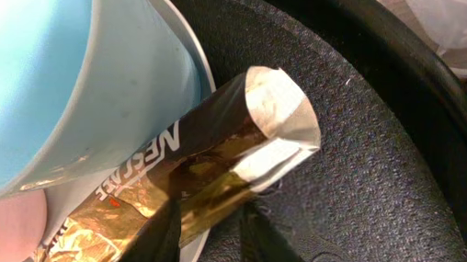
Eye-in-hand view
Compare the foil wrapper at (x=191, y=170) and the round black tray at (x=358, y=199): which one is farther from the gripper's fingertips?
the round black tray
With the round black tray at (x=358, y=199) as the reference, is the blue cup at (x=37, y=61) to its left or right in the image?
left
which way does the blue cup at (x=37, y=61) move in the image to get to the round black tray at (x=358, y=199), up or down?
down
